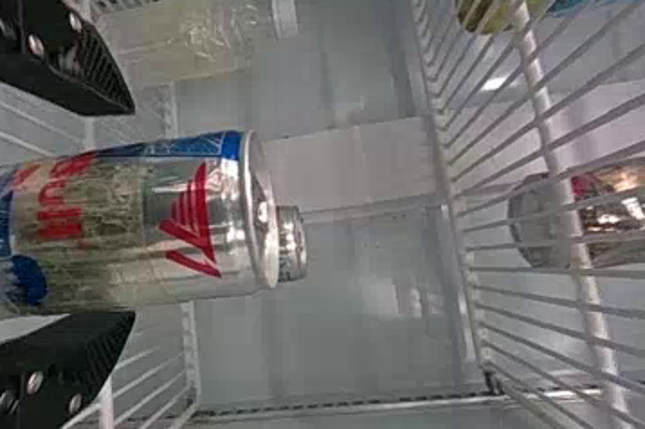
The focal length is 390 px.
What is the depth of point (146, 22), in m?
0.294
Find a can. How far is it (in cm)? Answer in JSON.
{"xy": [292, 242], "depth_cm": 24.6}
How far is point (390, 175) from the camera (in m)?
0.404
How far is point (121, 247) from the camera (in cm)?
10.5
